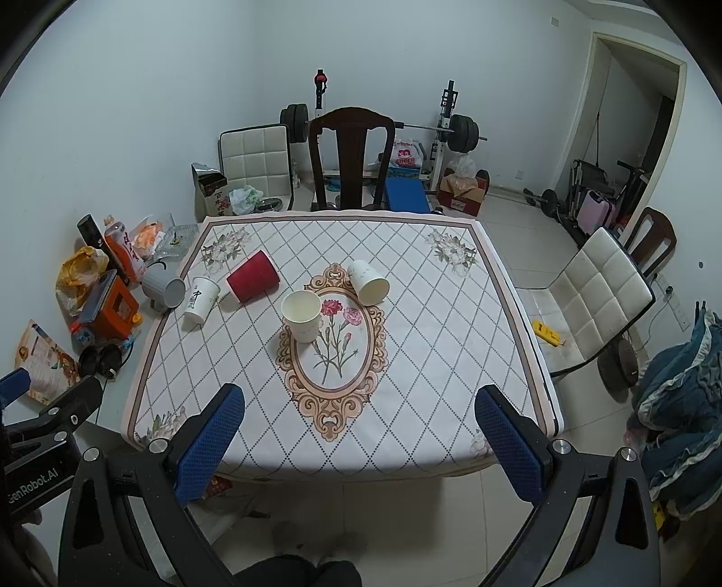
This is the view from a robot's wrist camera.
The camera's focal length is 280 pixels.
| the white paper cup @ 304,314 width, estimated | 7.0 cm |
| the patterned tablecloth @ 406,384 distance from viewpoint | 50.9 cm |
| the red ribbed cup @ 252,276 distance from lens | 57.8 cm |
| distant one of the grey ribbed mug @ 164,285, the white padded chair @ 595,294 | the white padded chair |
